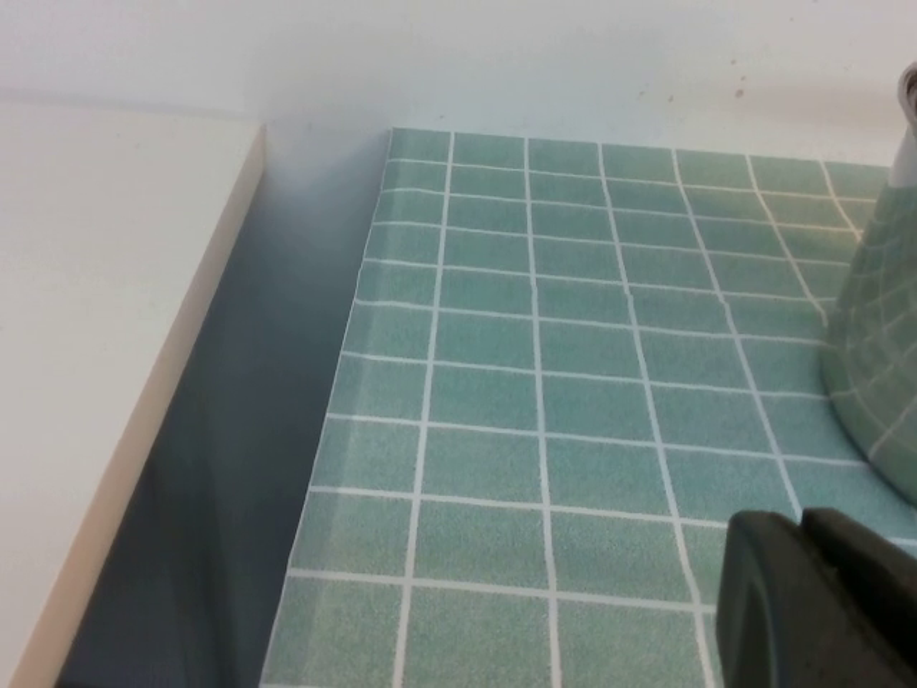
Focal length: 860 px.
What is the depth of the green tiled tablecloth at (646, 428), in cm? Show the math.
Physical size ≈ 22.8 cm
Opposite edges: (329, 406), (849, 443)
Apparent size = √((849 − 329)² + (443 − 406)²) = 521 px
Distance = focal length × physical size / apparent size = 860 × 22.8 / 521 = 37.6 cm
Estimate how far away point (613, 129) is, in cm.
58.5
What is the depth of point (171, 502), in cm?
79.5
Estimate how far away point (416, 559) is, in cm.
31.6
